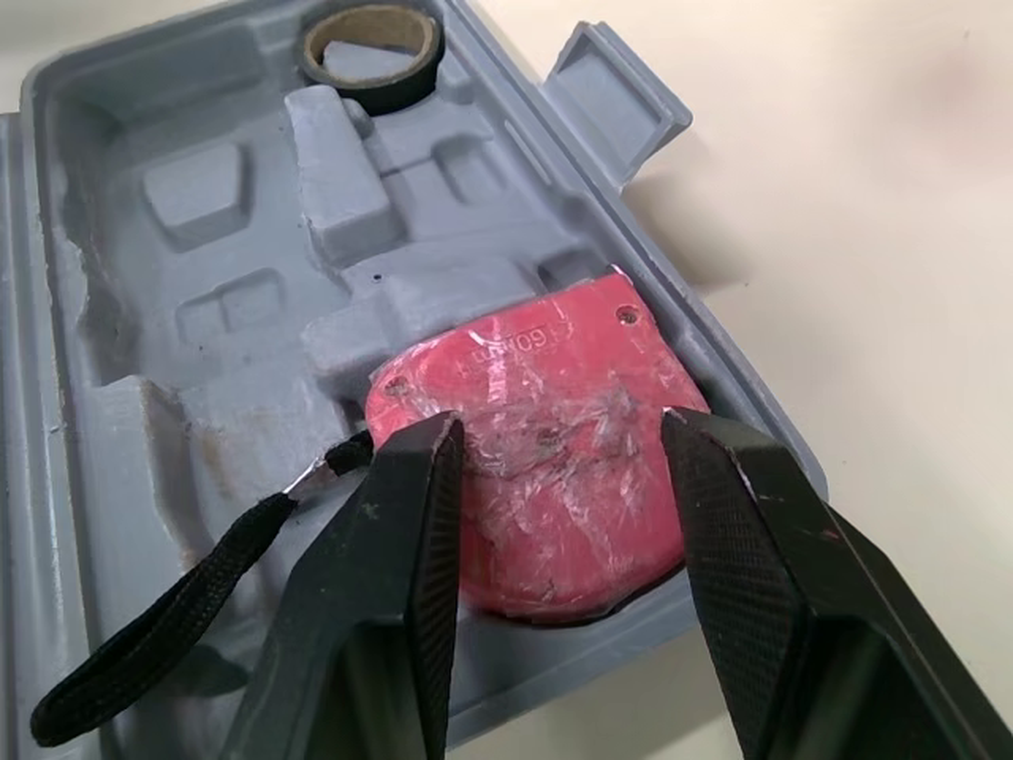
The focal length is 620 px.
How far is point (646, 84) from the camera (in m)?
0.124
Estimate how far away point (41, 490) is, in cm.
10.4
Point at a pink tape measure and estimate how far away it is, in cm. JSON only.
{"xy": [537, 458], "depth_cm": 10.0}
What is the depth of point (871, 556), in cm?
6.2
